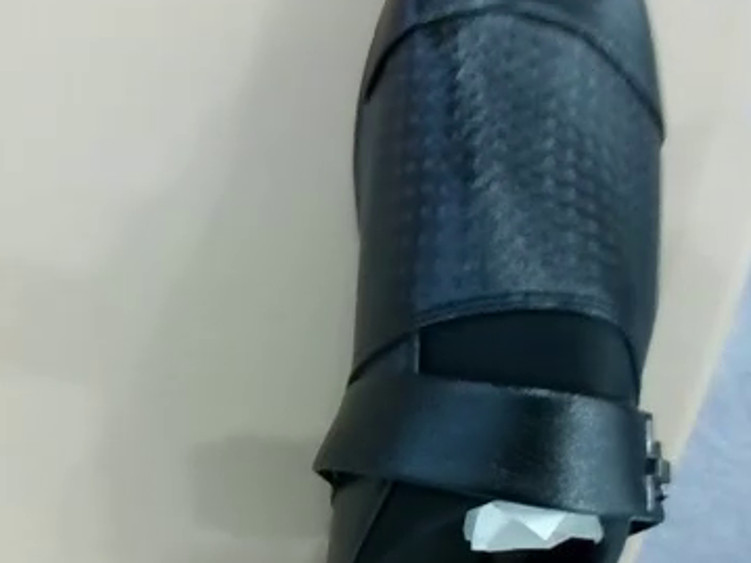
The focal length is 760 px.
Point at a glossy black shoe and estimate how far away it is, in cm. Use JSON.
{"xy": [511, 116], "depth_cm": 16.0}
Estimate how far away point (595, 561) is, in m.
0.156
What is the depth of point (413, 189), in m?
0.167
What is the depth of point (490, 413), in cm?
14.1
